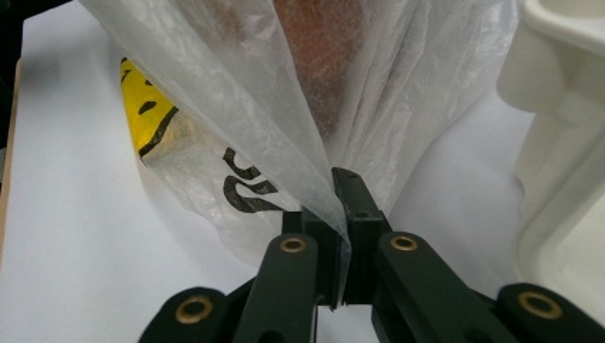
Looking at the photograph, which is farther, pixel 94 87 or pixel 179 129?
pixel 94 87

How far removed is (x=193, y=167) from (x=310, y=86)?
6.4cm

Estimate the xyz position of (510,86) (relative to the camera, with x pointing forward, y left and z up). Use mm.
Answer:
(79, -54, 22)

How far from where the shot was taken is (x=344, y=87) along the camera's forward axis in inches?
5.59

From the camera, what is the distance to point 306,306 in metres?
0.051

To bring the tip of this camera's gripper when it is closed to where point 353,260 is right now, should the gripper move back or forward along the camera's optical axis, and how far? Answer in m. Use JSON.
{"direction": "back", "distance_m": 0.038}

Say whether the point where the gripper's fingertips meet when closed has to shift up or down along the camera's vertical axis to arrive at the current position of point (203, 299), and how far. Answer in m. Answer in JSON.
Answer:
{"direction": "down", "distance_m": 0.017}

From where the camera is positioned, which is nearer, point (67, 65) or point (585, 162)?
point (585, 162)

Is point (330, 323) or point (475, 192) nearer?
point (330, 323)

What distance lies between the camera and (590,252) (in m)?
0.107

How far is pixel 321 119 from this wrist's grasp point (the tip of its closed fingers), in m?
0.037

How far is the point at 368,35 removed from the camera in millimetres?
149

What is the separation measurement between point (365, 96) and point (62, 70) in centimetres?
27.8

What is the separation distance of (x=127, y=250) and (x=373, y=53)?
0.151m

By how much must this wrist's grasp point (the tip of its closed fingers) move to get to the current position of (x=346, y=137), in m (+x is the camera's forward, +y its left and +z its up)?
(0.015, -0.009, 0.020)

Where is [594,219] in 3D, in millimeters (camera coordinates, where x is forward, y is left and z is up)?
(113, -107, -17)

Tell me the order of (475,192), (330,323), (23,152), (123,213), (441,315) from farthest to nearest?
1. (23,152)
2. (123,213)
3. (475,192)
4. (330,323)
5. (441,315)

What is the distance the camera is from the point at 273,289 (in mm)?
56

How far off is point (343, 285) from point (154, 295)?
96 millimetres

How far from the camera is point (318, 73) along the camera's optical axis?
14.3cm

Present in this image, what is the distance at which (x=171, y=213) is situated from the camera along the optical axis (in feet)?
0.512

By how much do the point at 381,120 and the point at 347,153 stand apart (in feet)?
0.075

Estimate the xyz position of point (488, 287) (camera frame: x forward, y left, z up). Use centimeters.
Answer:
(10.9, -6.6, -4.1)

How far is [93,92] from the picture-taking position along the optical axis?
23.9 centimetres

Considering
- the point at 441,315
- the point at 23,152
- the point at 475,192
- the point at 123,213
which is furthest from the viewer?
the point at 23,152

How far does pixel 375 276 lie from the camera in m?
0.075

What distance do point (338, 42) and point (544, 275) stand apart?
0.393 feet
